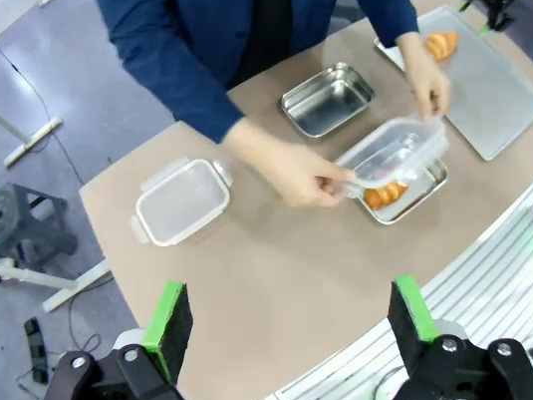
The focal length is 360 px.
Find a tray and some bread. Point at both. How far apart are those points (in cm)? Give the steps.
Tray: at (329, 98), depth ≈ 80.2 cm
Bread: at (440, 43), depth ≈ 79.6 cm
Offset across the image ≈ 32.4 cm
Depth offset = 80.2 − 79.6 = 0.6 cm
Straight-line distance = √(offset across the image² + depth offset²) = √(32.4² + 0.6²) = 32.4 cm
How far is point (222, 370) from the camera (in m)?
0.617
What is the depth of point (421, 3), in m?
0.913
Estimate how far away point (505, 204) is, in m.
0.699
